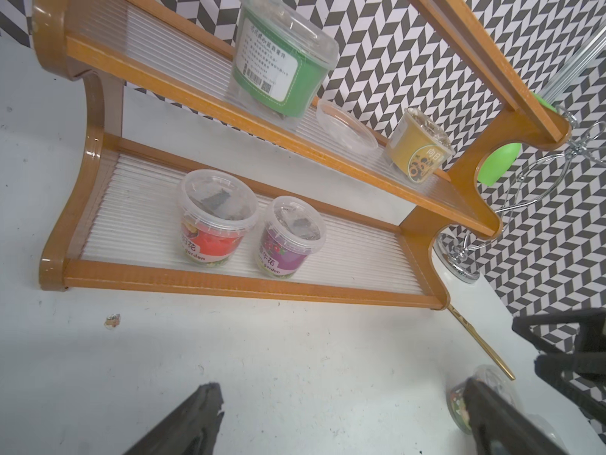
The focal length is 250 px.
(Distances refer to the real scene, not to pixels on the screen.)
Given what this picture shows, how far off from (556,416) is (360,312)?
1.431 feet

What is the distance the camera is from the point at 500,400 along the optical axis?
67 mm

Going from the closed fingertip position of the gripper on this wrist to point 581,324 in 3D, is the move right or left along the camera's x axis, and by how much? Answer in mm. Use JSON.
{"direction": "right", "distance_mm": 271}

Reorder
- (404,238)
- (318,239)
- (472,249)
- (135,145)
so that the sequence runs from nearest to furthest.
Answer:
(318,239), (135,145), (404,238), (472,249)

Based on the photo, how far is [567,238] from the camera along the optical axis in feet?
1.848

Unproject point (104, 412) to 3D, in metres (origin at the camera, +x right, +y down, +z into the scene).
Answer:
(-0.134, 0.118, 0.180)

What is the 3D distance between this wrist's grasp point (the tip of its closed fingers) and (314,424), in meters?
0.179

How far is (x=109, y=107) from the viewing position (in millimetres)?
259

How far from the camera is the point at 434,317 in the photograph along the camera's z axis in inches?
16.73

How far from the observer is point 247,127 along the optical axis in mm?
195

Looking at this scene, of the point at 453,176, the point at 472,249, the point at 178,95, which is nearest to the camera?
the point at 178,95

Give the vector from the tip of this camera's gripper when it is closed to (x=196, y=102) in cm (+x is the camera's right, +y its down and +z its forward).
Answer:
(-7.8, -13.1, 8.7)

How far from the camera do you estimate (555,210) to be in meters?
0.594

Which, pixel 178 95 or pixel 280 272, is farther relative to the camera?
pixel 280 272

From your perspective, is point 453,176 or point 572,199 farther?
point 572,199

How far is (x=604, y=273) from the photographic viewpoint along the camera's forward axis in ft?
1.623

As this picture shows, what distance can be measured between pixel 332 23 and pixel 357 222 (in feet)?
1.099

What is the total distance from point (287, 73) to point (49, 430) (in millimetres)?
265

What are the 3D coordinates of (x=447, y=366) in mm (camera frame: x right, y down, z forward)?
(221, 200, 357)

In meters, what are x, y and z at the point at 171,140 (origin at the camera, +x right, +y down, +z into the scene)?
(-0.193, -0.119, 0.414)

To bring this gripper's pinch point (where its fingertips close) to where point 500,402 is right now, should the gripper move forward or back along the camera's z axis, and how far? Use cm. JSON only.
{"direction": "back", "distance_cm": 2.5}

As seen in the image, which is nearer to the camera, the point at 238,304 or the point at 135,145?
the point at 238,304

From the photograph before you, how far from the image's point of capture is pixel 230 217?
0.244 metres

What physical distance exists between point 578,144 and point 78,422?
3.092ft

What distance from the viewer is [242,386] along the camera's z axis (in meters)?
0.225

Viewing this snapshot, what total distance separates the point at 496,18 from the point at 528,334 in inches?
23.56

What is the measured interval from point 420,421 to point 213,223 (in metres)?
0.307
